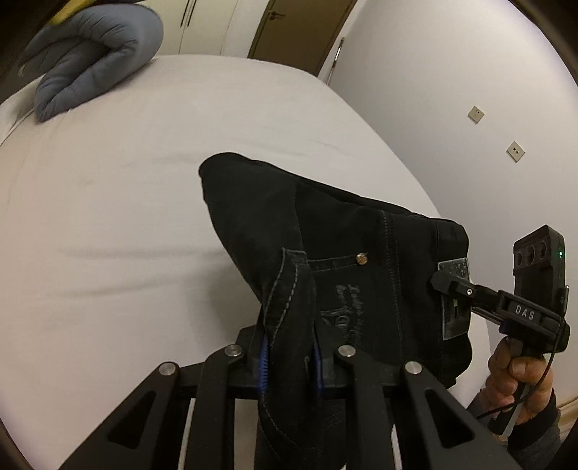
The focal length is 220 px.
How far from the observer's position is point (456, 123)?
3.594 feet

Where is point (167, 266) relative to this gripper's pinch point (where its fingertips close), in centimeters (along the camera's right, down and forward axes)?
(-14.1, -1.4, 9.2)

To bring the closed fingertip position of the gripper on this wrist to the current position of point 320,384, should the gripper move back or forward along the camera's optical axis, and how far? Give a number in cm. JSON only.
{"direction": "back", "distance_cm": 6.2}

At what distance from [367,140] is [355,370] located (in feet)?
2.280

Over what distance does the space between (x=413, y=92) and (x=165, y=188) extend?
6.804 ft

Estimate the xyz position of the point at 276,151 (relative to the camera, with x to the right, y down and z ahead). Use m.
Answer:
(-0.031, -0.187, 0.403)

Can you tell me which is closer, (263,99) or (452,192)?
(263,99)

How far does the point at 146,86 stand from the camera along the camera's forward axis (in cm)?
45.7

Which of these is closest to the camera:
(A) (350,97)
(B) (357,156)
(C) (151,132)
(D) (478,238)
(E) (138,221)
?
(E) (138,221)

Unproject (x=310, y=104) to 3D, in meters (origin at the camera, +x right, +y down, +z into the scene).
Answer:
(0.063, -0.501, 0.661)

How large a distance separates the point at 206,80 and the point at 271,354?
0.858 metres

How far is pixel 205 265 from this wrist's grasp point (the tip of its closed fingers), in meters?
0.149

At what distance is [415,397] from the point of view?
5.4 cm

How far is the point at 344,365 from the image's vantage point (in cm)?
7.5

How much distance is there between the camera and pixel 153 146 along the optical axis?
1.037 ft

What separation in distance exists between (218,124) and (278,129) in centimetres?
13.9

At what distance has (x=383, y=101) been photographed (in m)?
1.730

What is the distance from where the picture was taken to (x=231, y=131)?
0.405 metres

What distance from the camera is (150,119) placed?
1.183 feet

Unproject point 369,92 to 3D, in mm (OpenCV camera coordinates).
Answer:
(829, -1687, 1876)

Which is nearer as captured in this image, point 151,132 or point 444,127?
point 151,132

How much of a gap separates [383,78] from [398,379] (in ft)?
8.298

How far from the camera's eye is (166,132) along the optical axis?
1.143 ft

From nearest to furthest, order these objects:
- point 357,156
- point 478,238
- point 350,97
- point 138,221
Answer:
point 138,221 < point 357,156 < point 478,238 < point 350,97

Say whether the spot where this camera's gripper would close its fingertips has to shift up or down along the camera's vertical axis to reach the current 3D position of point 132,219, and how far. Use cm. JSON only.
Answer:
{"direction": "up", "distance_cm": 7.2}

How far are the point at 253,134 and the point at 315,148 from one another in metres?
0.140

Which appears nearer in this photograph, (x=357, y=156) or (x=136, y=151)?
(x=136, y=151)
